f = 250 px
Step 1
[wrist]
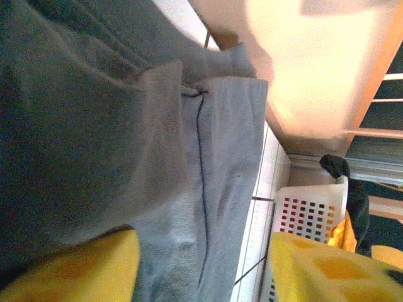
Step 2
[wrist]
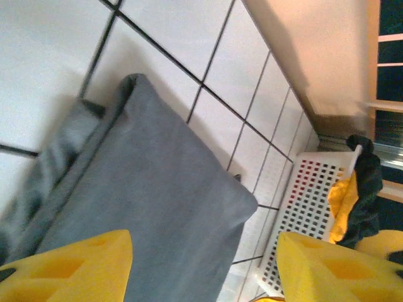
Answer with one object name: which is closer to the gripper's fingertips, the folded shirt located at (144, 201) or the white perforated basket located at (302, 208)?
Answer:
the folded shirt
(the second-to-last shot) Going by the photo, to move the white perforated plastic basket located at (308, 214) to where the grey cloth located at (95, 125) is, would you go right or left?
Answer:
left
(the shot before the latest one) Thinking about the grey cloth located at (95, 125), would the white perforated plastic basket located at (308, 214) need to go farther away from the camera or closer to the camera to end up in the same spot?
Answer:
closer
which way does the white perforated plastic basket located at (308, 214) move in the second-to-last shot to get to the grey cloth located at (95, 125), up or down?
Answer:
up
